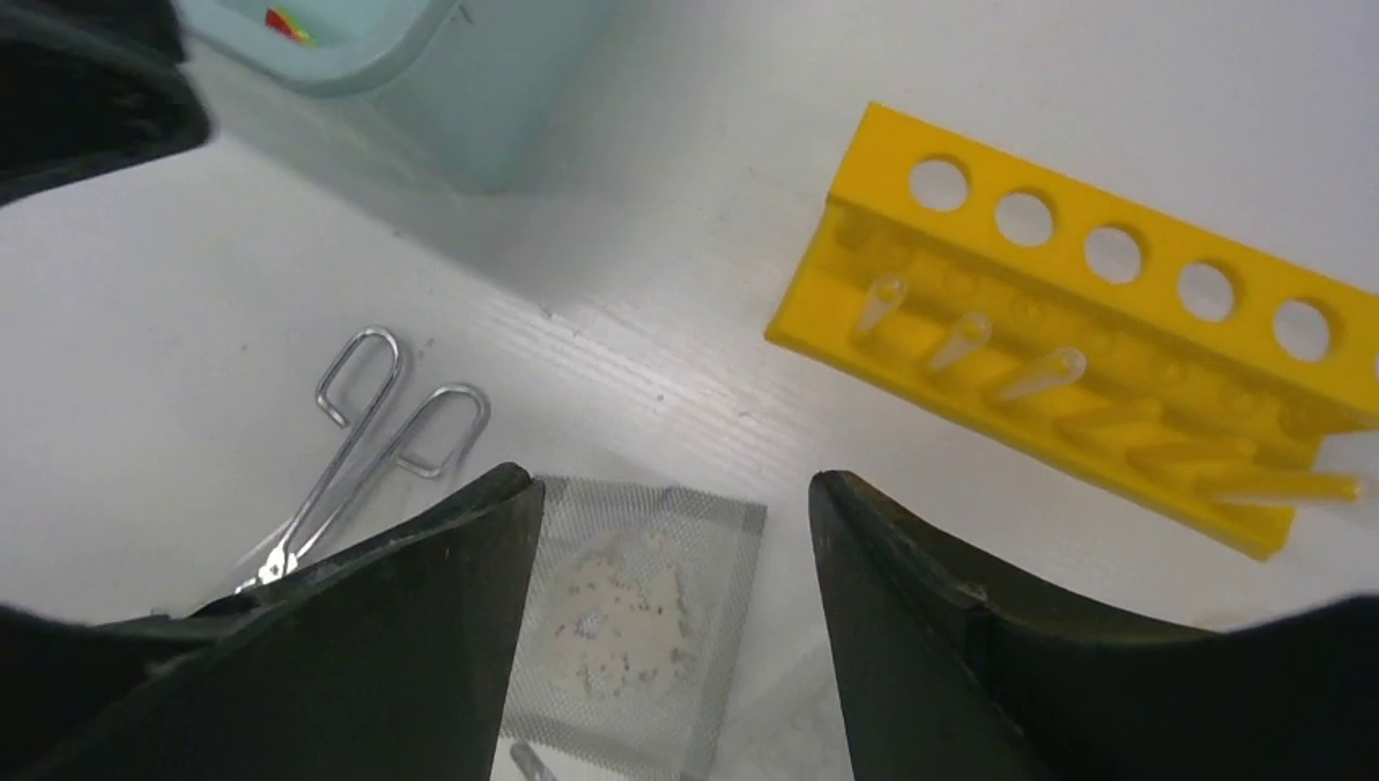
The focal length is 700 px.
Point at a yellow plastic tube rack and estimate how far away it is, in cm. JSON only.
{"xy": [1117, 381], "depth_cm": 30.4}
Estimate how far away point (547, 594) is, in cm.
32.3
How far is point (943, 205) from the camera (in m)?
0.250
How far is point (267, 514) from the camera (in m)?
0.340
